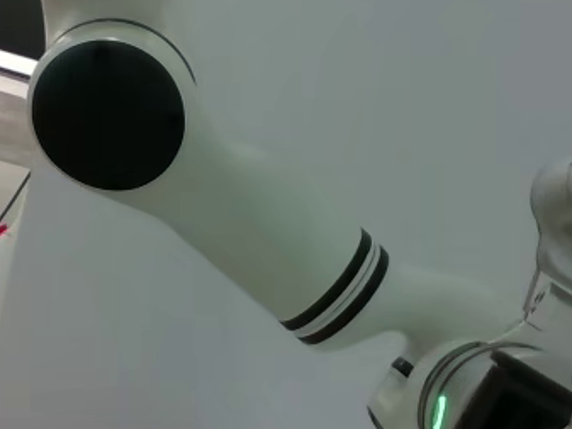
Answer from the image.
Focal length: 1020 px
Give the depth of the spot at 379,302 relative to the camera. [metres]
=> 0.432 m
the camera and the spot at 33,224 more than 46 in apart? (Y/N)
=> N
